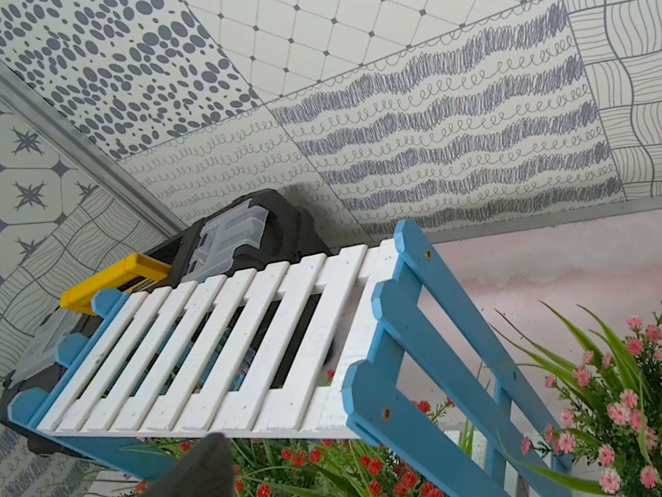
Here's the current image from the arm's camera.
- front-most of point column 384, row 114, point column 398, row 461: point column 398, row 461
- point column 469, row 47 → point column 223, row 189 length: 513 mm
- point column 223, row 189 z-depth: 857 mm
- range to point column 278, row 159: 739 mm
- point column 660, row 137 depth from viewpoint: 435 mm
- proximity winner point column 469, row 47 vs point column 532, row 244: point column 469, row 47
